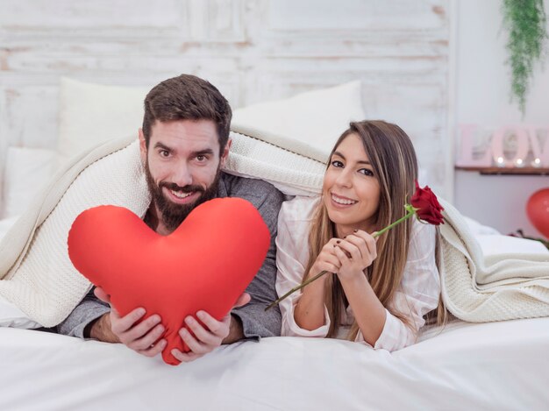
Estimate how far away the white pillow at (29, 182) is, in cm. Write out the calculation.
Opposite edges: (16, 147), (16, 215)
Real span ~ 26.5 cm
Apparent span = 215 - 147 = 68 px
Focal length ~ 650 px
Distance from the camera = focal length * real span / apparent span = 650 * 26.5 / 68 = 253.3 cm
